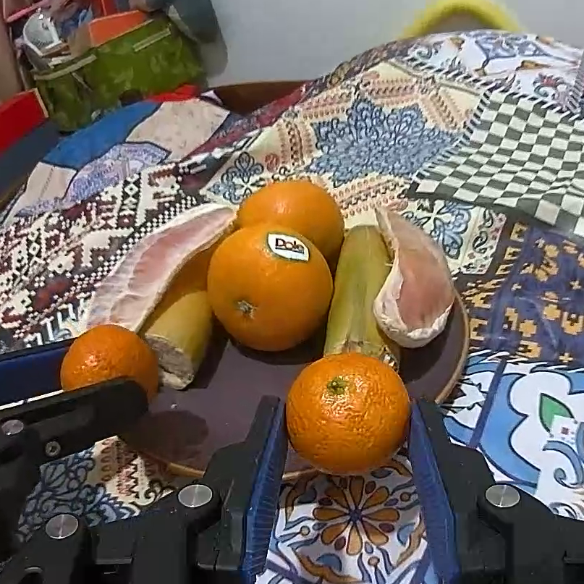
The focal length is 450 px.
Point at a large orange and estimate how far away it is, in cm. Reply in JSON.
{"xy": [346, 413], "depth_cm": 10.7}
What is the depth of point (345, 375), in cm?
11.4
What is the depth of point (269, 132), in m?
0.37
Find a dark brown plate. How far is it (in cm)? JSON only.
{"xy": [205, 417], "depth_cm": 19.5}
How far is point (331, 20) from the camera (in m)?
1.25
